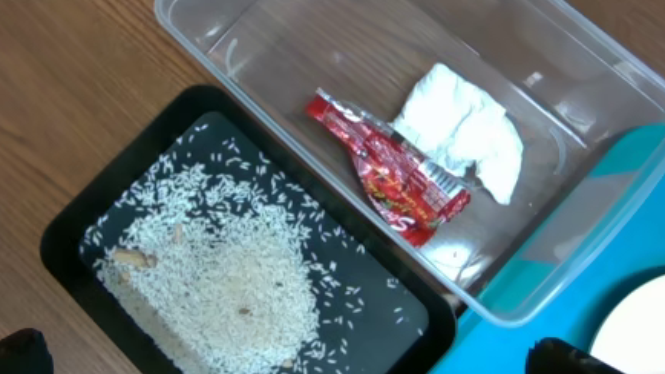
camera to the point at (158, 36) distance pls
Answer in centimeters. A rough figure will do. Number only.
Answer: 43
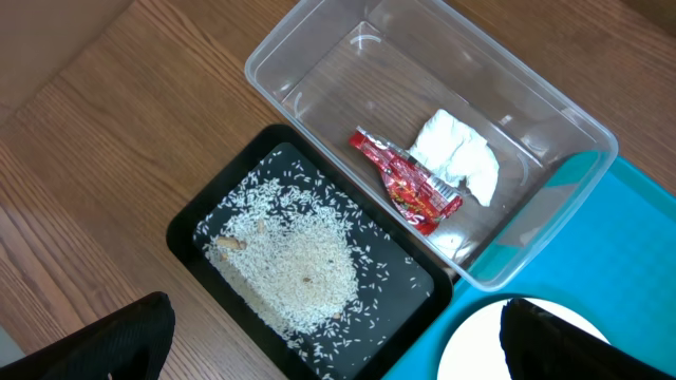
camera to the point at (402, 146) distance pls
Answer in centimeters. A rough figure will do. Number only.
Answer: 41
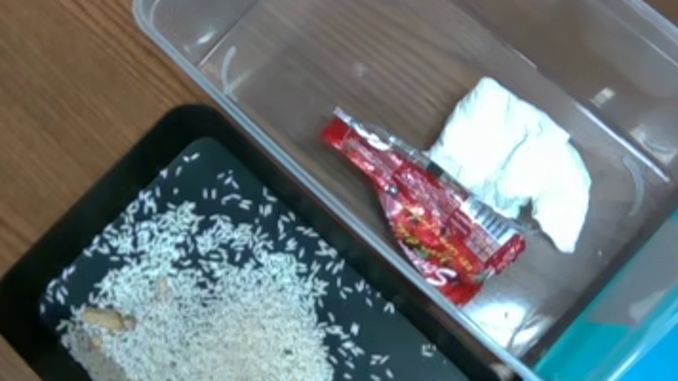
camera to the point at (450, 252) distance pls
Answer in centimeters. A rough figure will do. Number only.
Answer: 37
